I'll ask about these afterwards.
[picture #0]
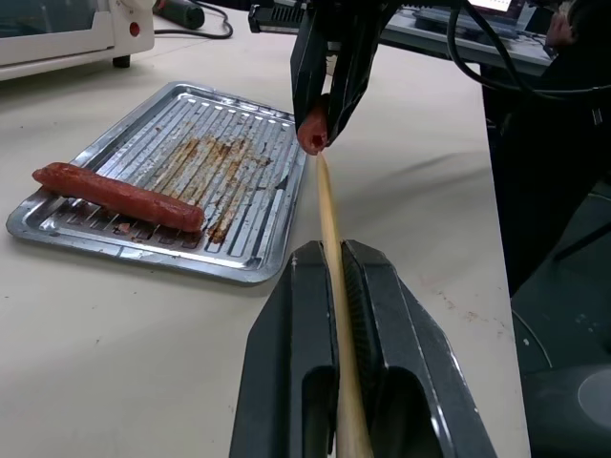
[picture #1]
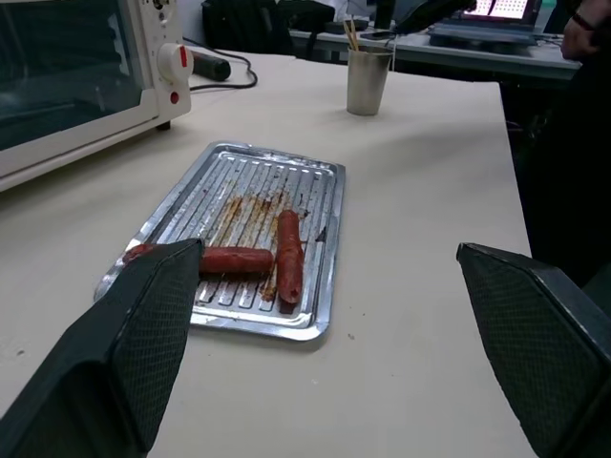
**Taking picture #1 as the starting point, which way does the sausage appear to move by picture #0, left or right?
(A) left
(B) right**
A

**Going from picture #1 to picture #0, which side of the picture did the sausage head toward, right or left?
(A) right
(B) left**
B

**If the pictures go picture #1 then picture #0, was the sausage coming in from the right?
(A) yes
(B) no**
A

